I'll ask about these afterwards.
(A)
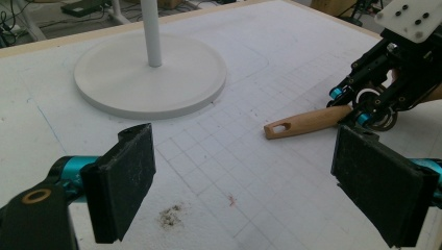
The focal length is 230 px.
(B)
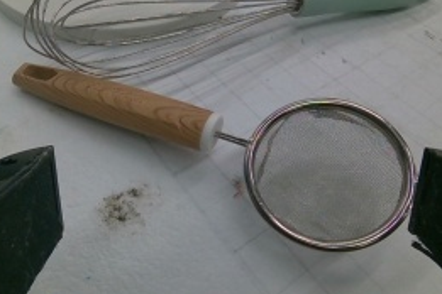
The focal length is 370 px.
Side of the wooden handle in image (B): left.
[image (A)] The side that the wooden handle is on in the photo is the right.
